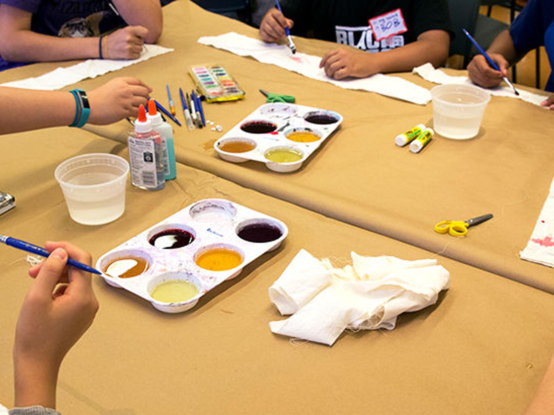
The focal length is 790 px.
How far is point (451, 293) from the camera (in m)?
1.022
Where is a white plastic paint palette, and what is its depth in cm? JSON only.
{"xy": [190, 252], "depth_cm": 105.7}
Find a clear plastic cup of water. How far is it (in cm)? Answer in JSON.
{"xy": [93, 187], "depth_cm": 110.2}
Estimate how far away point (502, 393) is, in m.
0.895
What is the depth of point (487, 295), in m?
1.018
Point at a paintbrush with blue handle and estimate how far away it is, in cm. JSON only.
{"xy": [30, 248], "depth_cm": 88.0}
